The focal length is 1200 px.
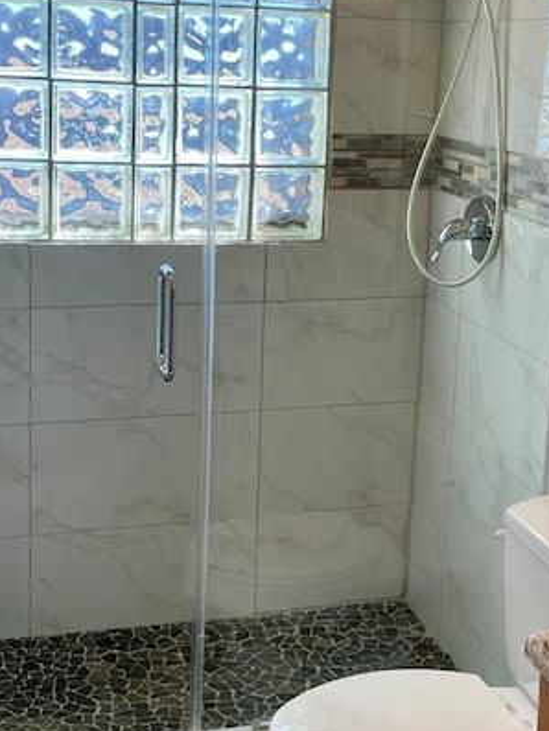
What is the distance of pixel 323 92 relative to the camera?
2.63 meters

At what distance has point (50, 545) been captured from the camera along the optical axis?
3031 mm

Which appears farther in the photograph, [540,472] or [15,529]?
[15,529]

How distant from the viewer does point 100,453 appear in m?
2.99

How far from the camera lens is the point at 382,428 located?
9.42 feet

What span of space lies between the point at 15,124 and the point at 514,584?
1494 mm

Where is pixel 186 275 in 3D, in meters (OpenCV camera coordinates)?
(-0.20, -0.21, 2.81)

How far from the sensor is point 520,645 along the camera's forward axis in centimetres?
223

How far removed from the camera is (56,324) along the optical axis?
2878 millimetres

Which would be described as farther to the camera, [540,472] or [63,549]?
[63,549]

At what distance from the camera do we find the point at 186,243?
2.82 metres

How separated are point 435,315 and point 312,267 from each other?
312 millimetres

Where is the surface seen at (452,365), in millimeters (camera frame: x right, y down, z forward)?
(415, -1, 2787)

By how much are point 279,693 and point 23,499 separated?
78 centimetres

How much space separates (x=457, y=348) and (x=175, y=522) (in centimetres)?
84

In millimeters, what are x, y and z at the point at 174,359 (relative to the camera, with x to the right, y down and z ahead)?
(-239, -15, 2879)

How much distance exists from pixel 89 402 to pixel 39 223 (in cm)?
45

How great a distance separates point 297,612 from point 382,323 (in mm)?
708

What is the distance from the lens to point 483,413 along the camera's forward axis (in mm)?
2728

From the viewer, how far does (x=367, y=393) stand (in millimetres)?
2851
